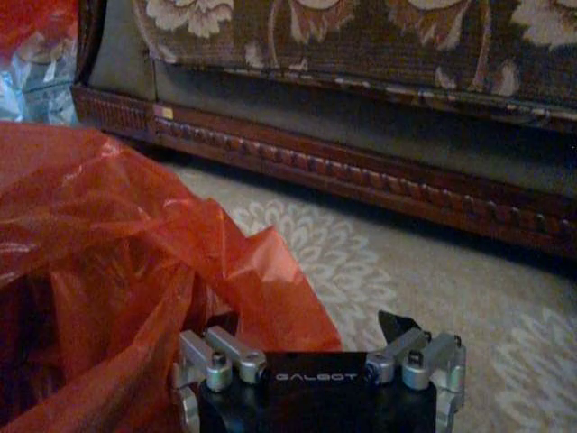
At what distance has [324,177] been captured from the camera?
64.7cm

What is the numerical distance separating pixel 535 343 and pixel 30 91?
1.23 m

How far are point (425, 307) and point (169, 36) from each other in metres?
0.62

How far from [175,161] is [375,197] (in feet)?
1.97

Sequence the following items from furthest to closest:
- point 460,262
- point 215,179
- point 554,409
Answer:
point 215,179 > point 460,262 > point 554,409

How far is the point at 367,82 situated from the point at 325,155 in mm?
177

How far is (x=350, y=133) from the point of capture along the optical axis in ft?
1.99

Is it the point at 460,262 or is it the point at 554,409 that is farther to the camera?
the point at 460,262

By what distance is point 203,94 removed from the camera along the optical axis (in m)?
0.68

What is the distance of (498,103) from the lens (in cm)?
42.4

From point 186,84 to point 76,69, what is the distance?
1.037ft

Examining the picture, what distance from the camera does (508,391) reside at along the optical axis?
44.5cm

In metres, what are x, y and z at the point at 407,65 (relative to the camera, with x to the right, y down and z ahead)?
(0.177, -0.178, 0.443)

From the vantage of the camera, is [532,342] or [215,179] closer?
[532,342]

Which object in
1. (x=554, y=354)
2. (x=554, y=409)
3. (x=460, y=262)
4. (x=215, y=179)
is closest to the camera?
(x=554, y=409)

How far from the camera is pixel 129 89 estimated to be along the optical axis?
735 mm

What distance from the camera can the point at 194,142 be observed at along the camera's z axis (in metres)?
0.72

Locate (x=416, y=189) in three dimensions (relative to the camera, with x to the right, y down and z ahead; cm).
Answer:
(25.5, -4.9, 59.4)

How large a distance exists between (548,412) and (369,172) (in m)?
0.40

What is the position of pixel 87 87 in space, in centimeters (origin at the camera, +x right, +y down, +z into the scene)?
(-54.2, -26.9, 77.3)

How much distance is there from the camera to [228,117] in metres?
0.68

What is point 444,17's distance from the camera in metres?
0.41

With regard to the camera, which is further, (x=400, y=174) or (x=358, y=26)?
(x=400, y=174)
